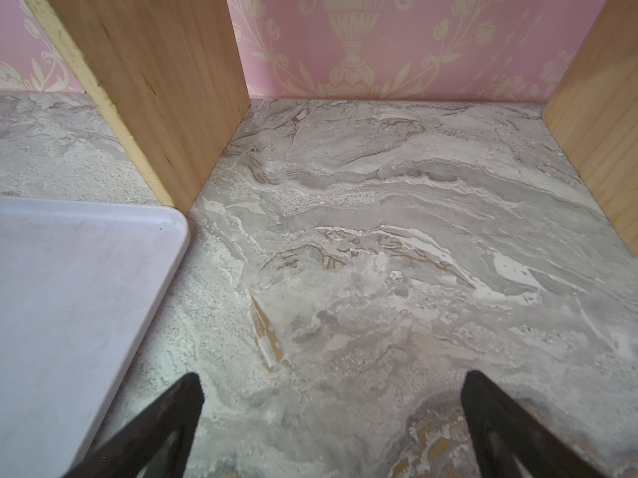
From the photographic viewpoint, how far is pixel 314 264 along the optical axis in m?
0.212

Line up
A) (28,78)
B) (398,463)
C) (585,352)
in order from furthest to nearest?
(28,78) → (585,352) → (398,463)

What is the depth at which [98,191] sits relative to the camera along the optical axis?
27.3 cm

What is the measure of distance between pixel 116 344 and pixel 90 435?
4.7 cm

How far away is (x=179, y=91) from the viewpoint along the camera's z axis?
0.715 feet

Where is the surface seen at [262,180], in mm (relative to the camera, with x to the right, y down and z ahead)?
(-56, -55, 270)

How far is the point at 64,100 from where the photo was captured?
394 mm

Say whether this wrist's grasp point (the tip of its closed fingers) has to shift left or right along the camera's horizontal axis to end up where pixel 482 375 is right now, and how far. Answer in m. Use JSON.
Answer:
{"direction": "right", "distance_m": 0.050}

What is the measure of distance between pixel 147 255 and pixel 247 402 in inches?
5.36

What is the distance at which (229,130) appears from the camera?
0.312m

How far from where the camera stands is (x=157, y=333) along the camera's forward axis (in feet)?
0.606

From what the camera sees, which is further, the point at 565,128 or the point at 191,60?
the point at 565,128

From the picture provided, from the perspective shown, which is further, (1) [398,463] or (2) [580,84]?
(2) [580,84]

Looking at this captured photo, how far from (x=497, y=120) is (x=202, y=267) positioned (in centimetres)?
36.1

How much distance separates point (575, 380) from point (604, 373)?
0.019m

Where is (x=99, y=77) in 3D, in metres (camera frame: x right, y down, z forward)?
(-0.125, -0.086, 0.156)

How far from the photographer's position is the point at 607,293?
18.5 centimetres

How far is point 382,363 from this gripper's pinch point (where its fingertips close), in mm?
83

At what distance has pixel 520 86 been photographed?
36.2 cm

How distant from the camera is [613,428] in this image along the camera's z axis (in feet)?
0.463

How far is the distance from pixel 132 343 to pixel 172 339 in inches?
0.87

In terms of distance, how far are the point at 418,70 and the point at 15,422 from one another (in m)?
0.480

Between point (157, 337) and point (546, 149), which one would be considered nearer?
point (157, 337)

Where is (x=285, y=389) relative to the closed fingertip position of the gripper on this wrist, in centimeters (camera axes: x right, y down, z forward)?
(-2.4, 3.5, 6.6)

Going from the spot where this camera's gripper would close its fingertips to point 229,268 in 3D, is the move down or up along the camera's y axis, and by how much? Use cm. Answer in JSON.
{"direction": "up", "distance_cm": 2.8}

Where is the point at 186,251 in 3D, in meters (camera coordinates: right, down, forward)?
(-0.109, 0.009, 0.225)

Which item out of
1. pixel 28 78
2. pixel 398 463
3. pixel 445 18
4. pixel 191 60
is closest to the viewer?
pixel 398 463
